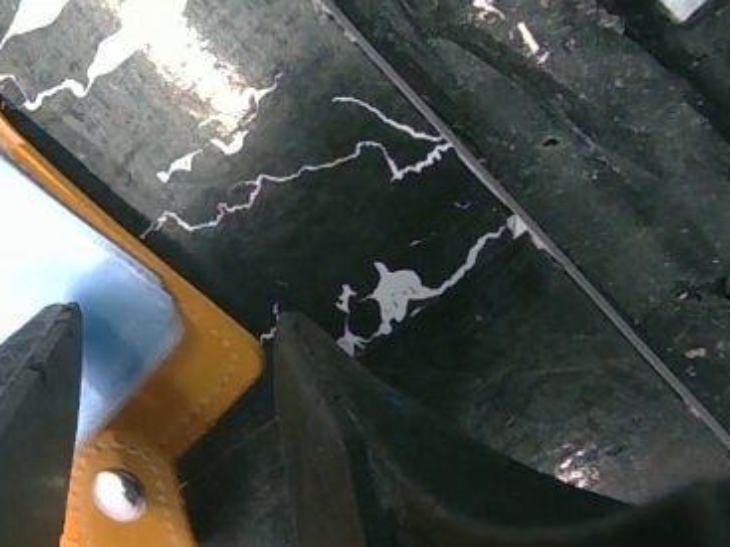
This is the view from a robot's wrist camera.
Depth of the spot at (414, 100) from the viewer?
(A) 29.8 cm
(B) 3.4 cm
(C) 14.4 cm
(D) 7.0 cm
(C) 14.4 cm
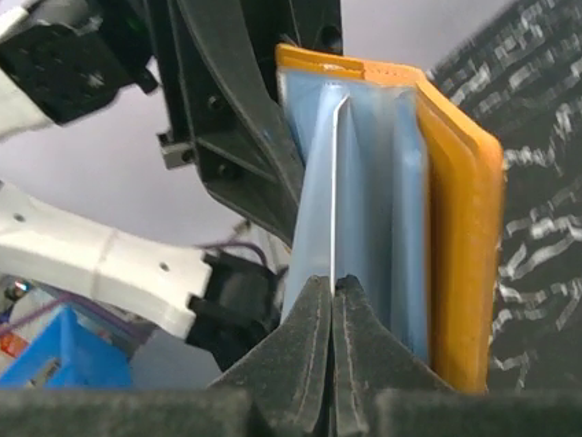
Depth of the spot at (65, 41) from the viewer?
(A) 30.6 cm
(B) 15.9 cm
(A) 30.6 cm
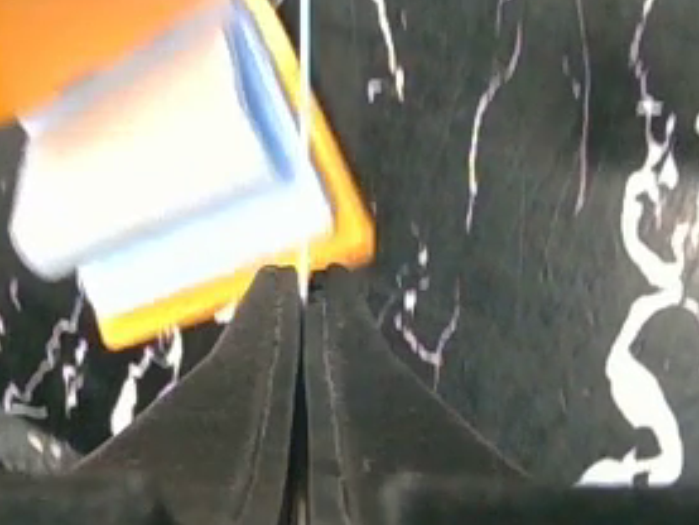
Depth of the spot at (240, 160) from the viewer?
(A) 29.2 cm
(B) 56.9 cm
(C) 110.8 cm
(A) 29.2 cm
